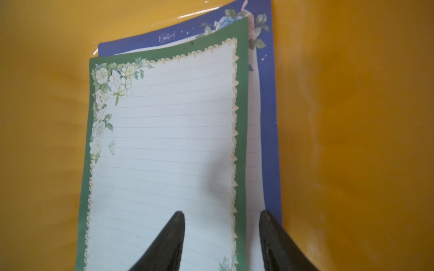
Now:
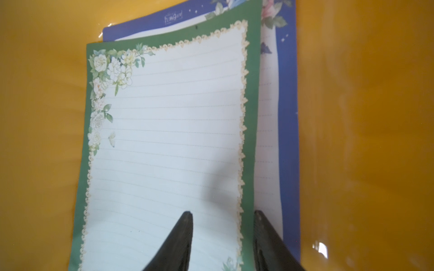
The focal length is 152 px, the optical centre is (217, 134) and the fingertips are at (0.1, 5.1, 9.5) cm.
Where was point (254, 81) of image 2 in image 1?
[244, 91]
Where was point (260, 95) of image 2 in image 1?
[249, 104]
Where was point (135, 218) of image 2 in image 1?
[136, 222]
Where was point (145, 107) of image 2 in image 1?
[145, 116]
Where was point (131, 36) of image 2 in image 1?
[129, 52]
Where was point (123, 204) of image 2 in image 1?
[122, 211]
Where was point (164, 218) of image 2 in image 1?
[162, 221]
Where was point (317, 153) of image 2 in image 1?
[292, 160]
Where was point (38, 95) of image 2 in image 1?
[38, 109]
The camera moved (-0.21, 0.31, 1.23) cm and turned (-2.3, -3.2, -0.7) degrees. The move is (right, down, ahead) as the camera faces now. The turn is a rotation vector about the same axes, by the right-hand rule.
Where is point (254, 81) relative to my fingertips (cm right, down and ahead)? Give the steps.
In image 1: (244, 91)
Lens distortion: small
Without the rotation = (244, 91) rotated by (2.3, 3.2, 0.7) degrees = (254, 84)
Shift in y = 84 − 81 = 3 px, too small to triangulate
Depth by eye ≈ 9.6 cm
Right of the camera ≈ 2.3 cm
Down from the camera ≈ -3.1 cm
Offset = (right, down, depth) − fingertips = (2.3, -3.1, 9.6) − (0.1, 5.1, 9.5) = (2.2, -8.2, 0.1) cm
Would the fingertips close on that exact spot? no
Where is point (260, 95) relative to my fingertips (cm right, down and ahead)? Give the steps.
In image 1: (249, 104)
Lens distortion: small, but non-square pixels can throw off triangulation
Depth by eye ≈ 9.4 cm
Right of the camera ≈ 2.6 cm
Down from the camera ≈ -2.2 cm
Offset = (right, down, depth) − fingertips = (2.6, -2.2, 9.4) − (0.1, 5.1, 9.5) = (2.5, -7.3, -0.1) cm
Would the fingertips close on that exact spot? no
